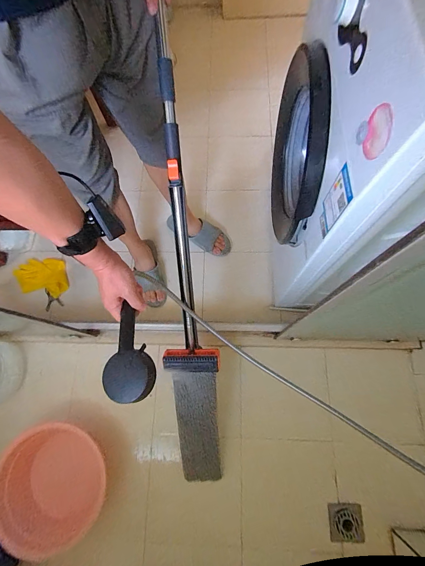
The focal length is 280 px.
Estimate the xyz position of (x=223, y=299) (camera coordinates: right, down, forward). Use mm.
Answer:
(42, 63, 1084)

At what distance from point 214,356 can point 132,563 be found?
2.347ft

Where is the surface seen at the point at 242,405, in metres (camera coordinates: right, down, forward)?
(0.104, 0.424, 0.954)

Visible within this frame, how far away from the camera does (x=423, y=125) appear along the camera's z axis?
277 mm

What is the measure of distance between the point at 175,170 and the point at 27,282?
89.2 cm

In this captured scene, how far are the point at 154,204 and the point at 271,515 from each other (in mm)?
1191

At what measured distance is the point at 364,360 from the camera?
3.477 feet

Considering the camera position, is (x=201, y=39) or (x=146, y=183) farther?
(x=201, y=39)

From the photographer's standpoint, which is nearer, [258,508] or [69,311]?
[258,508]

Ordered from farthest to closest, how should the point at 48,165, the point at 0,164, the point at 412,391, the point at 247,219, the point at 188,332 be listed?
1. the point at 247,219
2. the point at 412,391
3. the point at 188,332
4. the point at 48,165
5. the point at 0,164

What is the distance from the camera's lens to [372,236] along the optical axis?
0.494 meters

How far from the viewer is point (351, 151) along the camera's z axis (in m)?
0.407

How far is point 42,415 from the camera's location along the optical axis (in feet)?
3.059

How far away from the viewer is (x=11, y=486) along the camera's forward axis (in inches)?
33.84

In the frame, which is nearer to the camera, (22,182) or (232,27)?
(22,182)

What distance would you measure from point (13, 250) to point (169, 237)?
2.139 ft

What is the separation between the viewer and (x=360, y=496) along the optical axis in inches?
33.62

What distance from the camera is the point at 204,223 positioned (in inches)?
44.81

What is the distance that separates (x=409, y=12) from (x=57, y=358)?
4.008ft

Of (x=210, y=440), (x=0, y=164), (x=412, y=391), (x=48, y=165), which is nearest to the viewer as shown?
(x=0, y=164)

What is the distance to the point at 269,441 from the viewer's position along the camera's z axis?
3.064 feet

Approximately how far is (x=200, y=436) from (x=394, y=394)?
0.703 meters

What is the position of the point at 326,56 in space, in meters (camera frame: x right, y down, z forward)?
(0.215, -0.429, 0.521)
